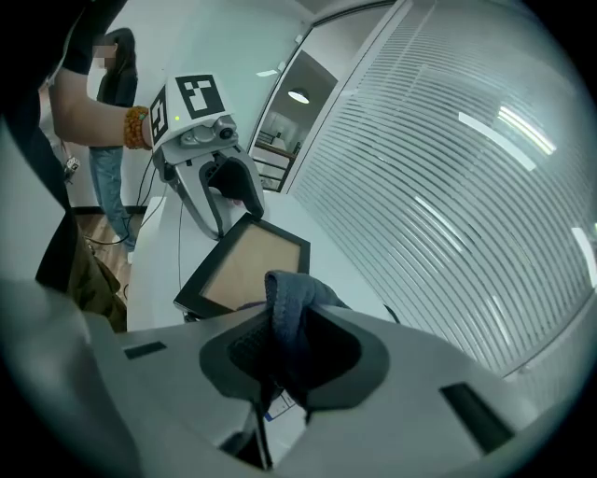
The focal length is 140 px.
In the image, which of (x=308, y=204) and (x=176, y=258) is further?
(x=308, y=204)

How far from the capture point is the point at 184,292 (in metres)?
0.089

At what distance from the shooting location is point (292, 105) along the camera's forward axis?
1.970m

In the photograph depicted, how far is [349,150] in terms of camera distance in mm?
460

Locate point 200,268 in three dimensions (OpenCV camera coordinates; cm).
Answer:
(-9.2, 3.0, 11.3)

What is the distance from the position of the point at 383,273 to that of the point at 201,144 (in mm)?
506

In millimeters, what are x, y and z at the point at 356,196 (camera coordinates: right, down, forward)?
(198, -136, 455)

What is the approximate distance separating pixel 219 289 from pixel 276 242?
0.102 meters

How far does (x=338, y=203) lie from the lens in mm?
509

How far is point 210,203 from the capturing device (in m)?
0.142

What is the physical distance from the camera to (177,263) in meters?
0.117

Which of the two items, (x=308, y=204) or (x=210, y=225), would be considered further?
(x=308, y=204)

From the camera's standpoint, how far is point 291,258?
19.2 cm

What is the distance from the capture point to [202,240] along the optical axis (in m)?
0.153

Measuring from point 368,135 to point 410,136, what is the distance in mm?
143

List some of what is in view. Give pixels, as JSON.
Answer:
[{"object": "dark blue cloth", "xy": [289, 300]}]

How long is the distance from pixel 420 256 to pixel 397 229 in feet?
0.327

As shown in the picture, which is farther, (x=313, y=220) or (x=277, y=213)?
(x=313, y=220)
